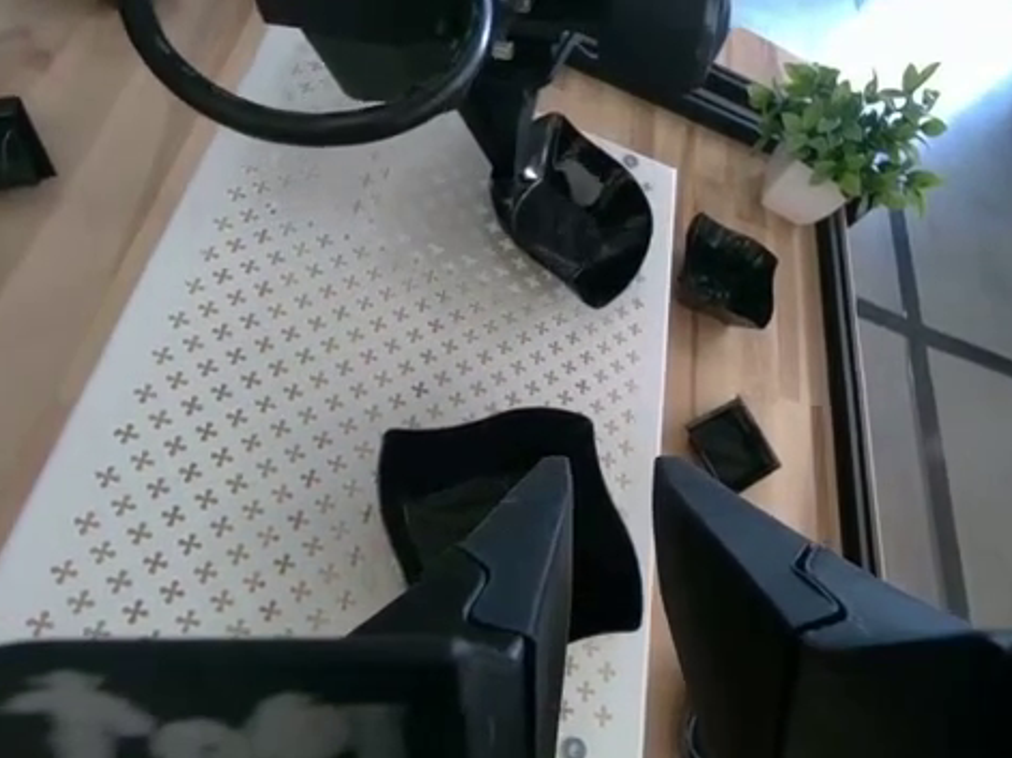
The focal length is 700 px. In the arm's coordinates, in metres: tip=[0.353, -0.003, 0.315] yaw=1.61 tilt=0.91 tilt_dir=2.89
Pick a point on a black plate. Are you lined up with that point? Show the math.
Black plate: pixel (729, 443)
Where the gripper would land if lowered straight down: (427, 640)
Gap right in the image ~ 0.239 m
Gap up in the image ~ 0.169 m
Image right, in the arm's axes = (cos(yaw), sin(yaw)) = (cos(1.61), sin(1.61)) = (-0.039, 0.999)
Image up, in the arm's axes = (-sin(yaw), cos(yaw)) = (-0.999, -0.039)
Move = gap right * image right + gap up * image up = 0.239 * (-0.039, 0.999) + 0.169 * (-0.999, -0.039) = (-0.178, 0.232) m
New position = tip + move = (0.353, -0.003) + (-0.178, 0.232) = (0.175, 0.229) m
Distance to move = sqrt((-0.178)**2 + 0.232**2) = 0.292 m
Lined up (within 0.02 m)? 0.292 >= 0.02, so no
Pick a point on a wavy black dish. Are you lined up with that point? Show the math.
Wavy black dish: pixel (572, 207)
Where the gripper would land if lowered straight down: (427, 640)
Gap right in the image ~ 0.048 m
Gap up in the image ~ 0.196 m
Image right, in the arm's axes = (cos(yaw), sin(yaw)) = (cos(1.61), sin(1.61)) = (-0.039, 0.999)
Image up, in the arm's axes = (-sin(yaw), cos(yaw)) = (-0.999, -0.039)
Move = gap right * image right + gap up * image up = 0.048 * (-0.039, 0.999) + 0.196 * (-0.999, -0.039) = (-0.198, 0.040) m
New position = tip + move = (0.353, -0.003) + (-0.198, 0.040) = (0.155, 0.037) m
Distance to move = sqrt((-0.198)**2 + 0.040**2) = 0.202 m
Lined up (within 0.02 m)? 0.202 >= 0.02, so no
